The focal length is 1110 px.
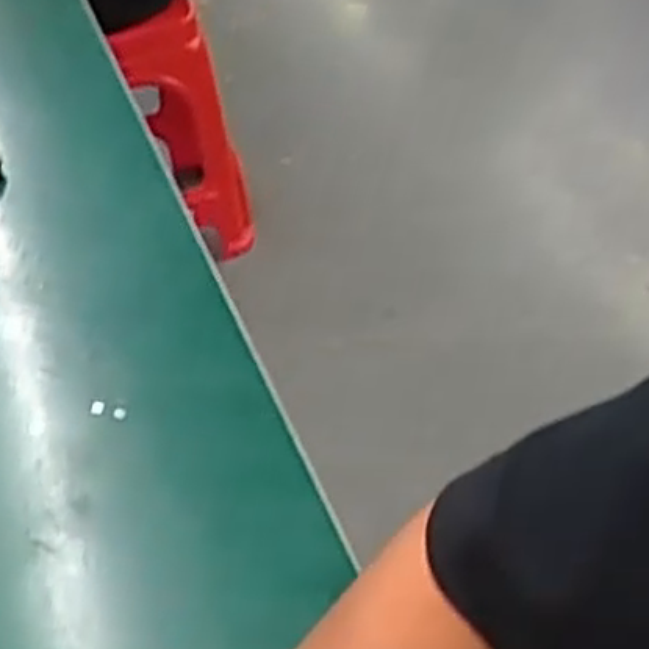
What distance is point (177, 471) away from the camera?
540 millimetres

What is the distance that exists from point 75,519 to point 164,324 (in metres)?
0.155

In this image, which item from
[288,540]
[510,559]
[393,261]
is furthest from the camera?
[393,261]

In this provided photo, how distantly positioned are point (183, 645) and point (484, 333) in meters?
1.461

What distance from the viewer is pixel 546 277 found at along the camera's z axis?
1.908 m

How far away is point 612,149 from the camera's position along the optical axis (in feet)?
6.358

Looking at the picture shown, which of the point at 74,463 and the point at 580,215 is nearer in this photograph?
the point at 74,463

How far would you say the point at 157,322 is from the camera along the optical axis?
2.083 ft

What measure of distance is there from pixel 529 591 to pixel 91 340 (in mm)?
347

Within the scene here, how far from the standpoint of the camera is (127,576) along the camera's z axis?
0.484 meters

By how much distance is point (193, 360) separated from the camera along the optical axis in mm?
605

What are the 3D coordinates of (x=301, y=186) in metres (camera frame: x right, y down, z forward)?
(-0.042, -0.234, 1.947)

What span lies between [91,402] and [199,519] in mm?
100

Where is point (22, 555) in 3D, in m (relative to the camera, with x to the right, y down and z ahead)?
(-0.140, 0.107, 0.500)

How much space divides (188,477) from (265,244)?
1349 mm

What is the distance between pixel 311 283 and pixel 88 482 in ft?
4.307

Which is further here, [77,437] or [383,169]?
[383,169]

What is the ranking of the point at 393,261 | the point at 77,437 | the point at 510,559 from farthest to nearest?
the point at 393,261 > the point at 77,437 > the point at 510,559

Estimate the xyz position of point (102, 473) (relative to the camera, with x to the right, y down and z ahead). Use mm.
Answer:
(-109, 73, 536)

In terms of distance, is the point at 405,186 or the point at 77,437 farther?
the point at 405,186

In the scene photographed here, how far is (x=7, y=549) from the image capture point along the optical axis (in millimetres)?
503

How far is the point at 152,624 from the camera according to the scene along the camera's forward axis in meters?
0.464

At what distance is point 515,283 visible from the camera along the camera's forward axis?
190.7 cm
